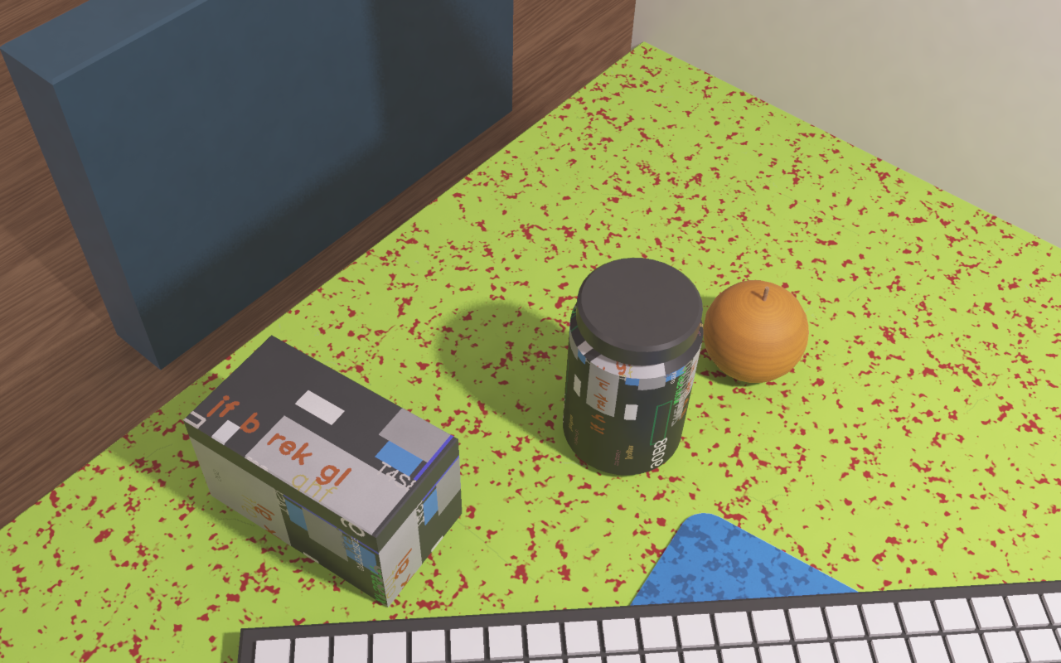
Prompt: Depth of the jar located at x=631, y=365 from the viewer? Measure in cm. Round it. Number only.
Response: 56

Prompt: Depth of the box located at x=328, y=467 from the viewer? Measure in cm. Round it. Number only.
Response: 55

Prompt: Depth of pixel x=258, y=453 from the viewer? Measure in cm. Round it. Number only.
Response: 56

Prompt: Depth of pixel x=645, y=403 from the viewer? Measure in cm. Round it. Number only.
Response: 58

